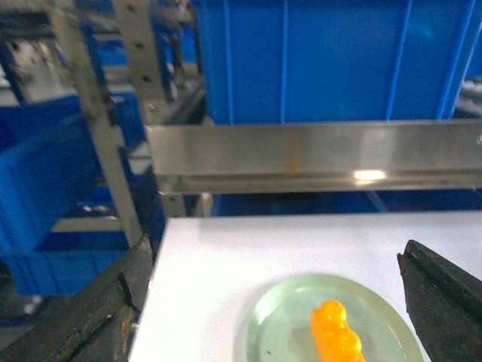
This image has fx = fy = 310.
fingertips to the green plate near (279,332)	28.4 cm
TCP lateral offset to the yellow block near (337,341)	right: 7.5 cm
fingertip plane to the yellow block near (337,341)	10.3 cm
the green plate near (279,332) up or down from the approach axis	down
